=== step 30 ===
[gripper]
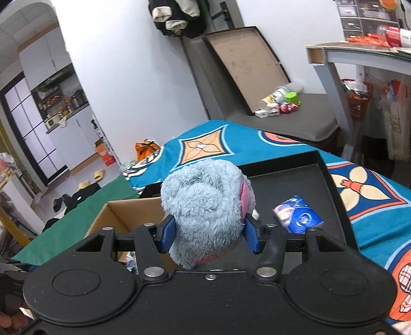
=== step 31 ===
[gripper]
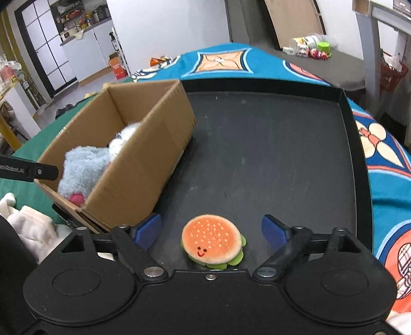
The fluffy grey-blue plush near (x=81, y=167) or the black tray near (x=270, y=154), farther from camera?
The black tray.

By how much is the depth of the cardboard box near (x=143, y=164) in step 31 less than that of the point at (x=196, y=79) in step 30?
138.1cm.

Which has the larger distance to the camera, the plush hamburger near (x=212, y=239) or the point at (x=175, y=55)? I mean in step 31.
The point at (x=175, y=55).

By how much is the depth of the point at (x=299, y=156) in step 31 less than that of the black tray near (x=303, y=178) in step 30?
9.5cm.

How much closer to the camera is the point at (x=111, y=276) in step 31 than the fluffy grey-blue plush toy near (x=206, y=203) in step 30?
7.1cm.

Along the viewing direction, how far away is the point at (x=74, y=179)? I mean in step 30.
205.4cm.

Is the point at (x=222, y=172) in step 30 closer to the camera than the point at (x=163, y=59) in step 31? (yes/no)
Yes.

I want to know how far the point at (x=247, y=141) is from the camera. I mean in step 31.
26.6cm.

